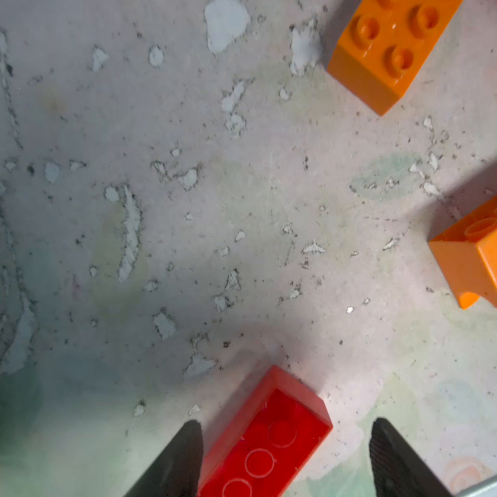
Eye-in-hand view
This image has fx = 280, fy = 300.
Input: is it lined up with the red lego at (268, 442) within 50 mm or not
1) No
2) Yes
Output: 2
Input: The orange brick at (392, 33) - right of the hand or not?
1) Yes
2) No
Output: 1
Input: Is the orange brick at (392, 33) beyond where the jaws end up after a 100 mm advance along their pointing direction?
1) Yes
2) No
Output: 2
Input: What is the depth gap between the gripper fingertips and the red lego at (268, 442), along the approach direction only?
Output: 7 mm
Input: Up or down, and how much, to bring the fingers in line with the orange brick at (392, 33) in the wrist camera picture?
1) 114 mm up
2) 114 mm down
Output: 1
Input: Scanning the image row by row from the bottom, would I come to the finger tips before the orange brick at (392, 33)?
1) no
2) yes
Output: 2
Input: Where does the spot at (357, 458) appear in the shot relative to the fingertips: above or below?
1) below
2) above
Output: 1
